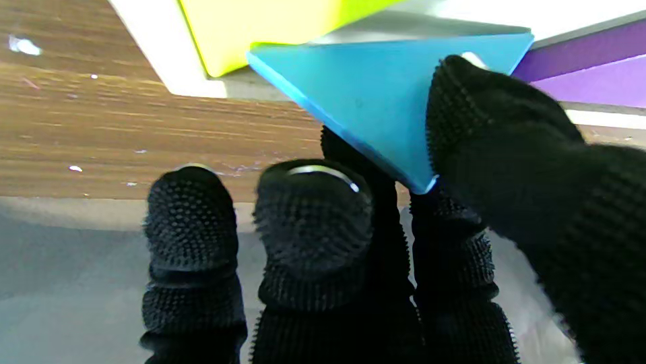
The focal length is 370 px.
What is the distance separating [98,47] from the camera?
0.099 metres

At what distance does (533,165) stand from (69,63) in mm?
118

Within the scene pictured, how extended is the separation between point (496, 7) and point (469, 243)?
0.240 feet

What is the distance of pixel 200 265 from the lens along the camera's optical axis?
0.099m

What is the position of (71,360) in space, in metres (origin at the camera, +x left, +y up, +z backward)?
(0.224, -0.160, -0.342)

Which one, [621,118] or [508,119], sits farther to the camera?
[621,118]

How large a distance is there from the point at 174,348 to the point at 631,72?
14.3 cm

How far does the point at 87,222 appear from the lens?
1.186ft

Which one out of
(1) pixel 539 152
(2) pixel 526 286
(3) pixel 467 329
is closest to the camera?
(1) pixel 539 152

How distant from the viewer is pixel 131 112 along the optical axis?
0.458 feet

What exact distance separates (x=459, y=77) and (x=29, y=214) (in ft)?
1.346

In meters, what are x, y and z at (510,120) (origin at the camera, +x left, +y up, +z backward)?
(-0.036, 0.012, -0.068)

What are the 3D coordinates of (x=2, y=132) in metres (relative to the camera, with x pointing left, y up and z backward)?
(0.129, 0.020, -0.157)

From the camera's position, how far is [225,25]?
0.073m

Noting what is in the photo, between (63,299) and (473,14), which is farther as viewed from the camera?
(63,299)

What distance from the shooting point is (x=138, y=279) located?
14.50 inches

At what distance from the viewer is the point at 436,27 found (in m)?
0.083

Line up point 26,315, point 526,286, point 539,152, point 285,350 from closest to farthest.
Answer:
point 539,152, point 285,350, point 26,315, point 526,286

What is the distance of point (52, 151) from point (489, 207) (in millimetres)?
198

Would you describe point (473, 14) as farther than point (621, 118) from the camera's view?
No

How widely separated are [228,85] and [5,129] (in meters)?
0.116

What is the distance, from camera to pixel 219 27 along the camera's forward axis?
0.074 m

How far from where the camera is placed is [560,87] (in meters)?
0.098
